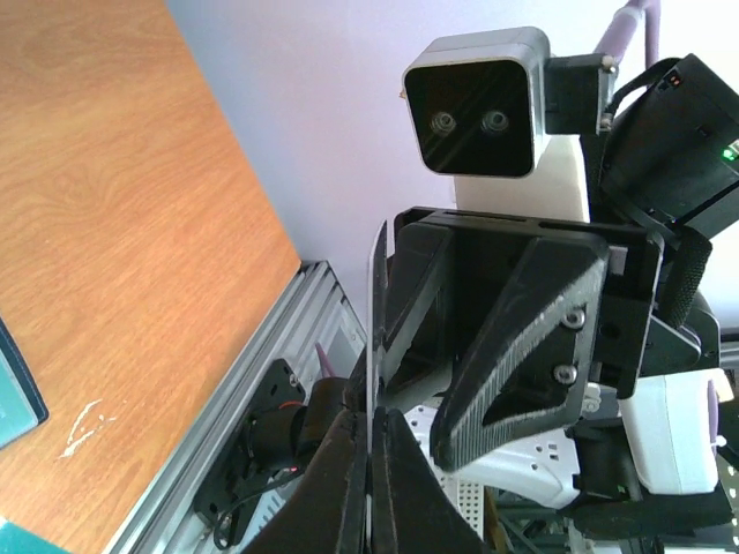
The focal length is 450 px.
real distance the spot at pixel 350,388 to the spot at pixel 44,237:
329 mm
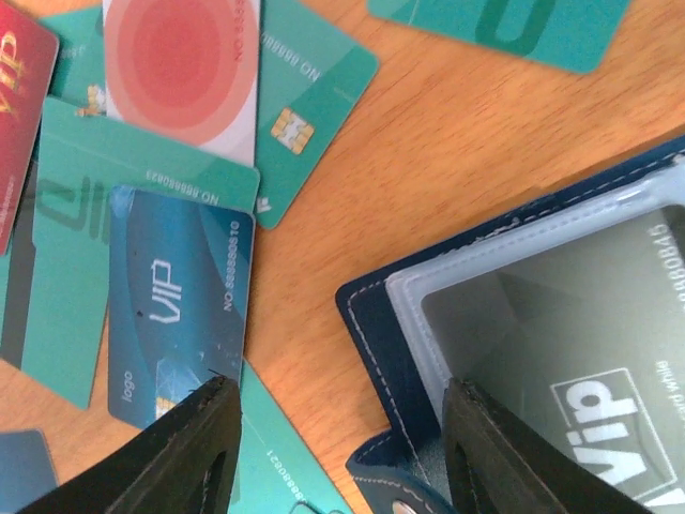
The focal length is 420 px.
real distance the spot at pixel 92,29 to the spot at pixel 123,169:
44 mm
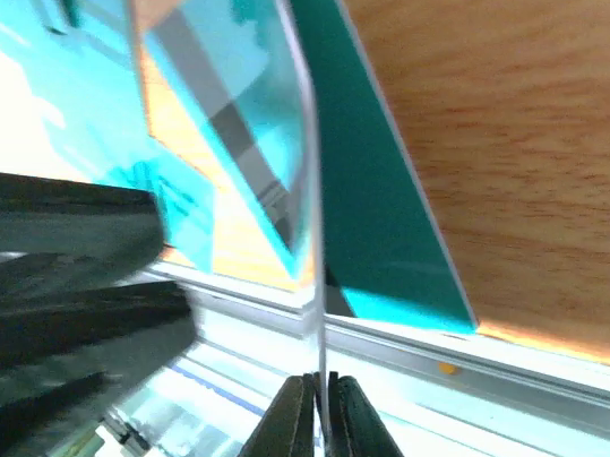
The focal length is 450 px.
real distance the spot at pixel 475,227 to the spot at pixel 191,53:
67 mm
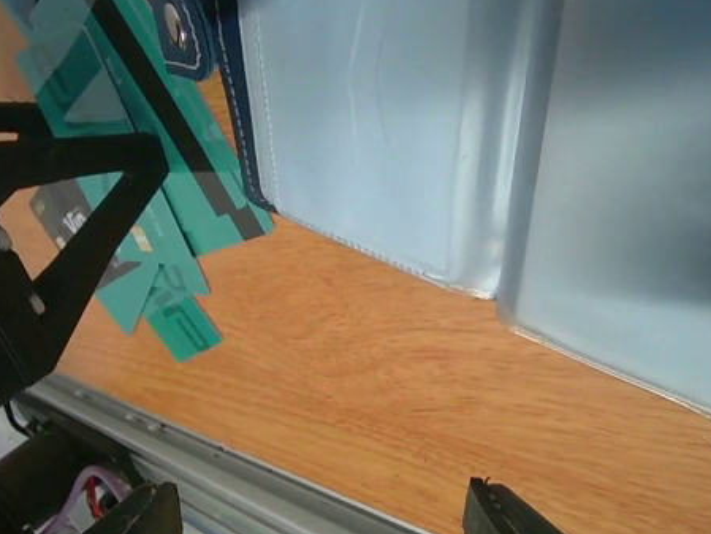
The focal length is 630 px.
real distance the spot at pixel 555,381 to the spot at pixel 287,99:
92 mm
